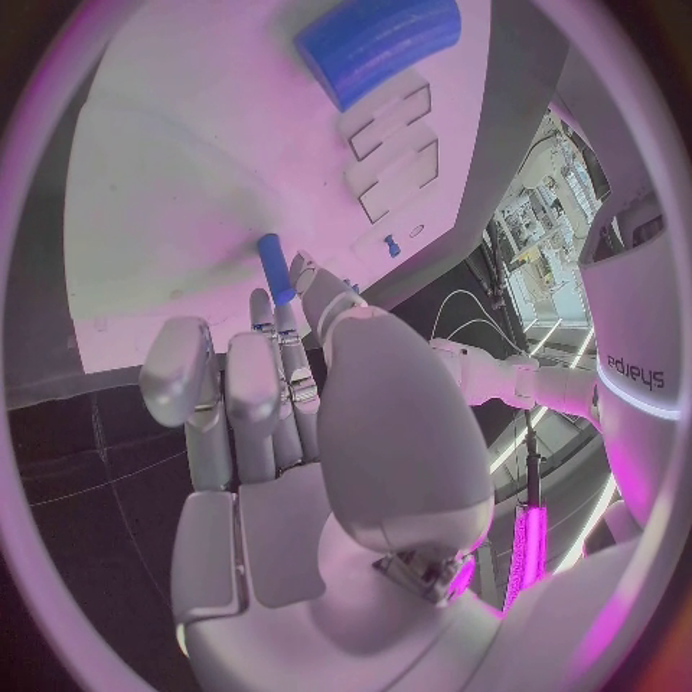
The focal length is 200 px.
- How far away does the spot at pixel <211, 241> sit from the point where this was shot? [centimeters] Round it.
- 11 centimeters
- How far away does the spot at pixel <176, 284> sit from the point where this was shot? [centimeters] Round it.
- 12 centimeters
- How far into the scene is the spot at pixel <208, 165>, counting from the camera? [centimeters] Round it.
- 7 centimeters
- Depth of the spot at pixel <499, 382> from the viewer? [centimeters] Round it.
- 37 centimeters
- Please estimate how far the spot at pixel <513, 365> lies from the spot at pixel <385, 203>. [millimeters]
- 505 millimeters
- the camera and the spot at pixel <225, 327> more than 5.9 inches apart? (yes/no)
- yes
